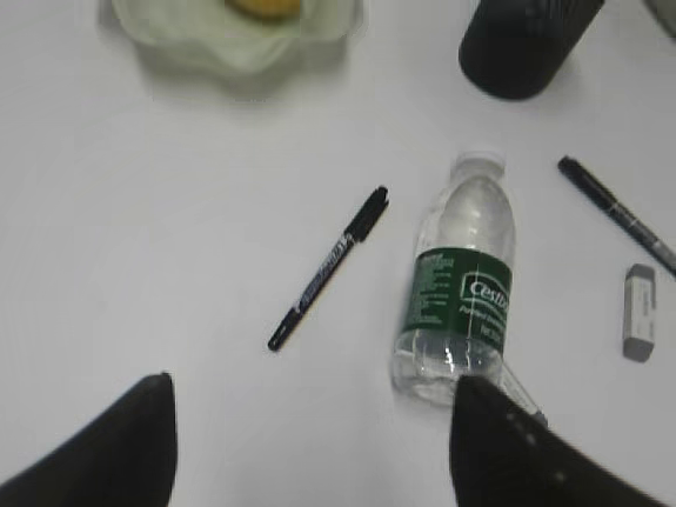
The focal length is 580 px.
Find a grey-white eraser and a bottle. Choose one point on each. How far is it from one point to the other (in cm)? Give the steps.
Grey-white eraser: pixel (641, 277), depth ≈ 40.0 cm
Bottle: pixel (453, 335), depth ≈ 31.9 cm
Gap across the image ≈ 15.2 cm
Depth gap = 40.0 - 31.9 = 8.1 cm
Total distance = sqrt(gap across the image^2 + depth gap^2) = sqrt(15.2^2 + 8.1^2) = 17.2 cm
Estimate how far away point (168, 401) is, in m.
0.11
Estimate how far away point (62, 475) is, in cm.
8.0
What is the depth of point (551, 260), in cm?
40.9
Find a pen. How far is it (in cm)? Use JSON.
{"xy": [372, 211], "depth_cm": 40.2}
